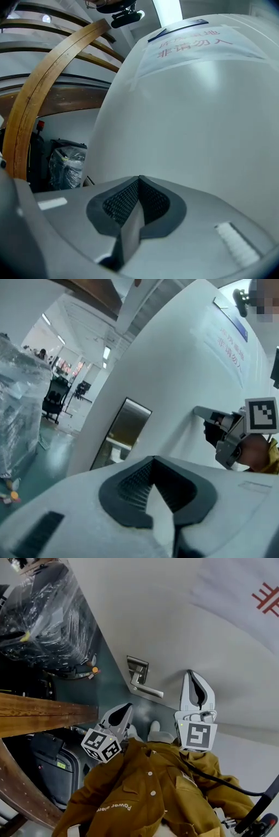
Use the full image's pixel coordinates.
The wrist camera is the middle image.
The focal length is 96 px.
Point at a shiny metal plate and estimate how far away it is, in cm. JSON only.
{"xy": [126, 432], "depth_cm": 21.1}
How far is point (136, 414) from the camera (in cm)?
21.4
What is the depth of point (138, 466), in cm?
8.5
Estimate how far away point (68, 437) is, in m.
1.561
